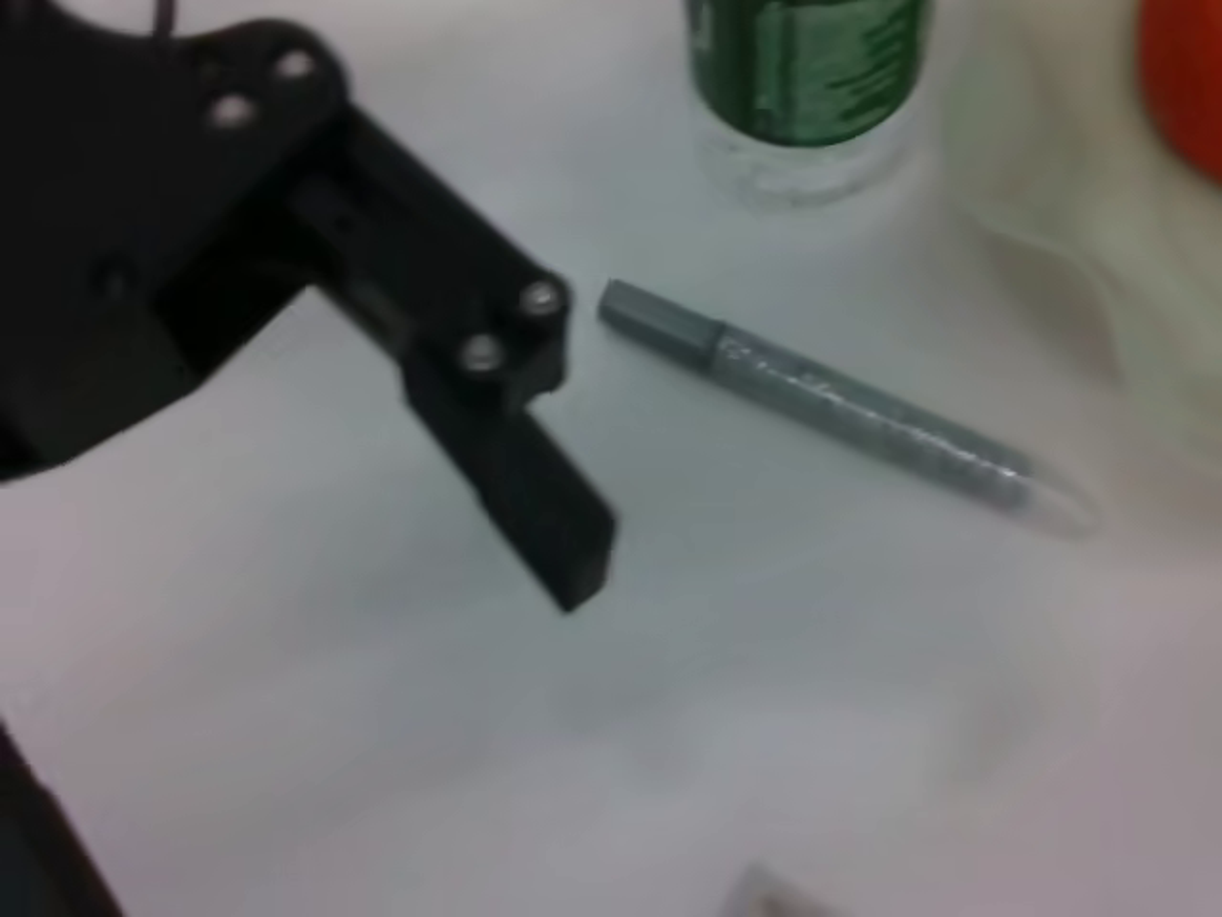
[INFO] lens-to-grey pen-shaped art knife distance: 10.9 inches.
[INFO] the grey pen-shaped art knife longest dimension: 5.1 inches.
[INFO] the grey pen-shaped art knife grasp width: 0.6 inches.
